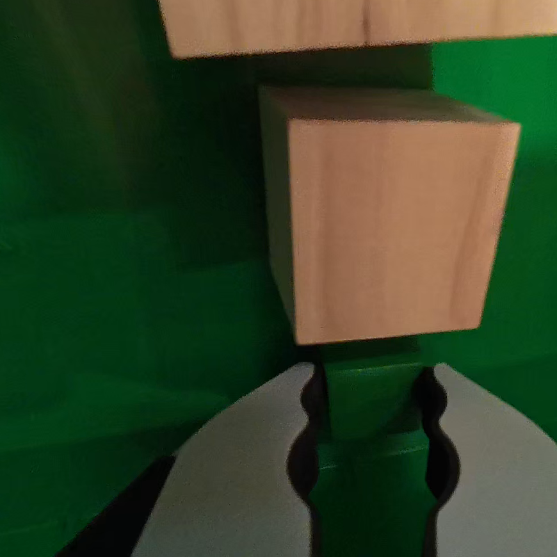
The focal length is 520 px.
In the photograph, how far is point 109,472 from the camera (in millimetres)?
163

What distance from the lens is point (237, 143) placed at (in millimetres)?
124

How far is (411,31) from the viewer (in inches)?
2.74

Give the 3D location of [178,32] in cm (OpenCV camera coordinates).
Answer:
(-1.0, -2.5, 6.8)

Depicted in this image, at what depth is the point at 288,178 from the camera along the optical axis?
90 millimetres

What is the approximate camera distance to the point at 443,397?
0.349ft

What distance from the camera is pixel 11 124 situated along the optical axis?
119mm

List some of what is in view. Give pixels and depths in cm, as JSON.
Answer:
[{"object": "small wooden cube", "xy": [393, 230], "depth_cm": 9.3}]

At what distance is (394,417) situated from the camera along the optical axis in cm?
13.1

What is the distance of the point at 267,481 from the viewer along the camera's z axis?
0.280 ft
